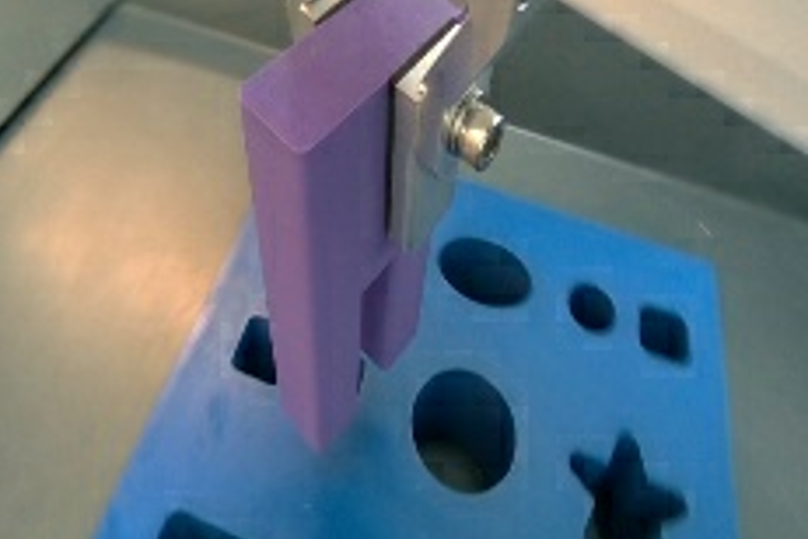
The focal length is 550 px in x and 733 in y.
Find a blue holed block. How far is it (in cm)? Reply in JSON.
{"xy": [522, 526], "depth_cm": 20.6}
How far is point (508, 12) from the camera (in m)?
0.101
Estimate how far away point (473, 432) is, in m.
0.256
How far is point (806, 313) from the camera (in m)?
0.322
